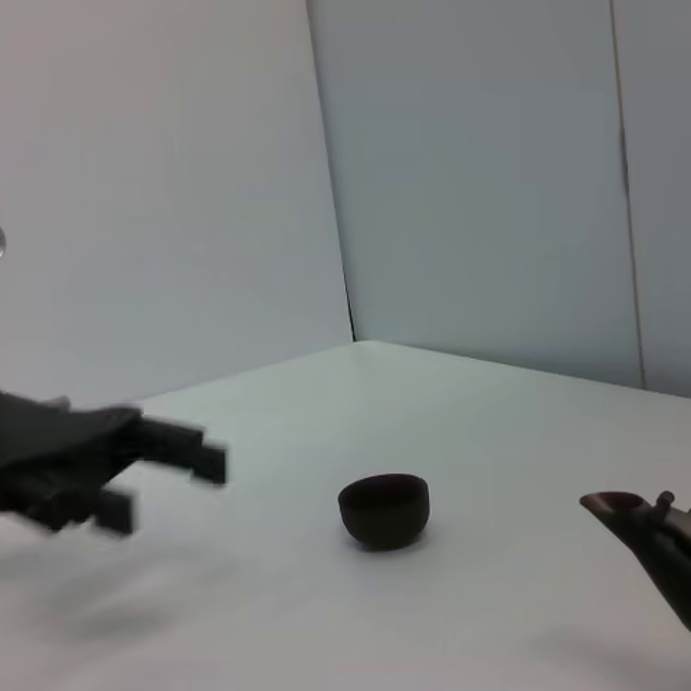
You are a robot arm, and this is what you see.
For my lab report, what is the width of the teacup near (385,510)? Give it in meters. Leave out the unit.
0.049

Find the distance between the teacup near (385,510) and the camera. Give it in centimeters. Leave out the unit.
46.1

